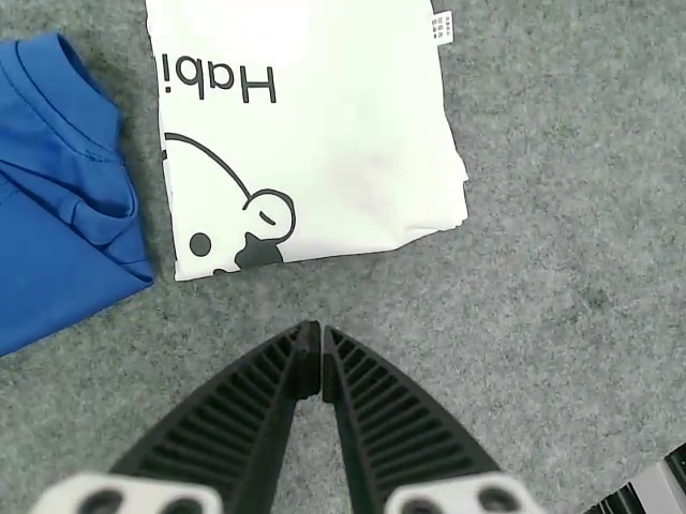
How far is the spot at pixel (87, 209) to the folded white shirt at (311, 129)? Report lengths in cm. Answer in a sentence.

The distance from the spot at pixel (87, 209) to the folded white shirt at (311, 129) is 11.0 cm.

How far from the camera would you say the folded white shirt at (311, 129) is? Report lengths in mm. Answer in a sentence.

The depth of the folded white shirt at (311, 129) is 244 mm.

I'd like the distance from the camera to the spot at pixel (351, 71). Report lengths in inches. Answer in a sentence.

The distance from the camera to the spot at pixel (351, 71) is 9.7 in.

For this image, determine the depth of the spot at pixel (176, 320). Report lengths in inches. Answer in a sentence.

The distance from the camera to the spot at pixel (176, 320) is 9.3 in.

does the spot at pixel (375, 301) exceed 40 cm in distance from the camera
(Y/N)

N

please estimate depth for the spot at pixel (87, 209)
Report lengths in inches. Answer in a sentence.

The spot at pixel (87, 209) is at a depth of 8.5 in.

